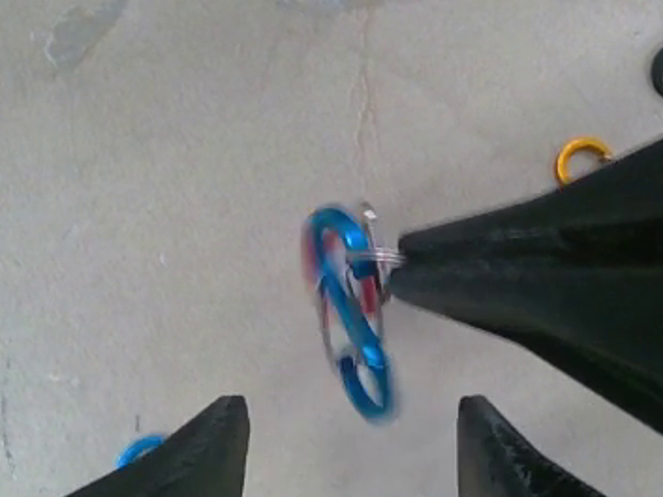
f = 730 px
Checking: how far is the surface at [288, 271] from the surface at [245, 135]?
4.6 cm.
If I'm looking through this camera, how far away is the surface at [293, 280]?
24.0 cm.
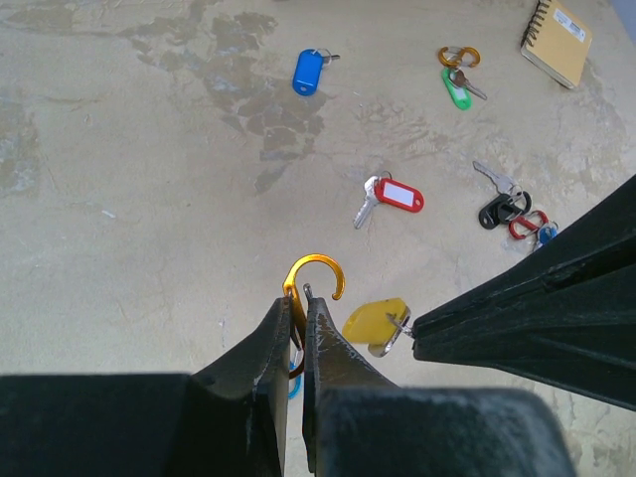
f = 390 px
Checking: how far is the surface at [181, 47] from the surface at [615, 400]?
35.7 cm.
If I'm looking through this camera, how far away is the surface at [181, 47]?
31.7 cm.
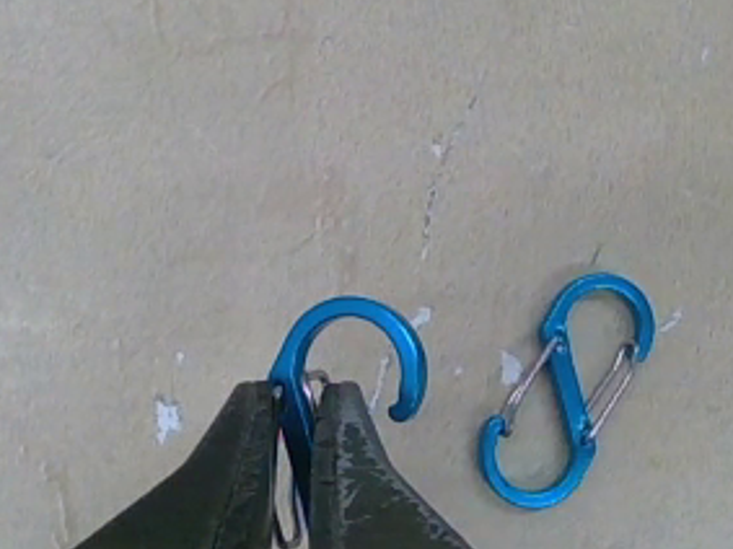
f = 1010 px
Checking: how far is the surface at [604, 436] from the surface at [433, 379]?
3.9 cm.
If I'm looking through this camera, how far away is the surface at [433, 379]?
21.0 cm.
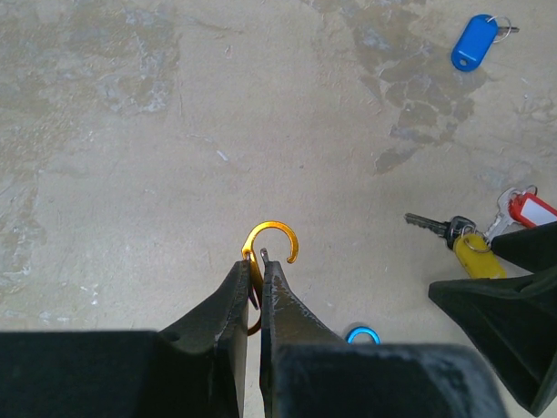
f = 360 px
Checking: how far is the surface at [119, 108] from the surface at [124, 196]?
5.8 cm.
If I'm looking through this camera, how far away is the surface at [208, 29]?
24.4 cm.
